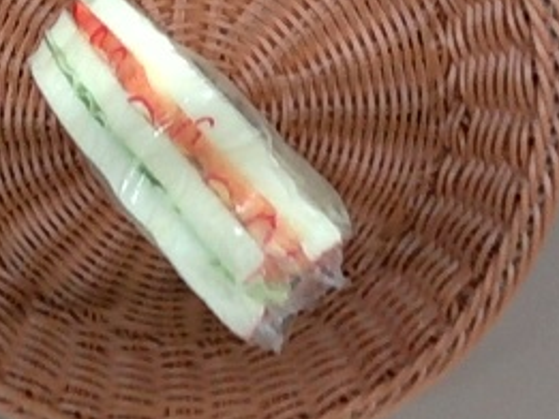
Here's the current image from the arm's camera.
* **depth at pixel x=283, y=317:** 25 cm
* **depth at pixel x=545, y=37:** 31 cm
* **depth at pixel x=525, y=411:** 42 cm
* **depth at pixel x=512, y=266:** 34 cm
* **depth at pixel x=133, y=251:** 37 cm
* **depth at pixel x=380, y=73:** 35 cm
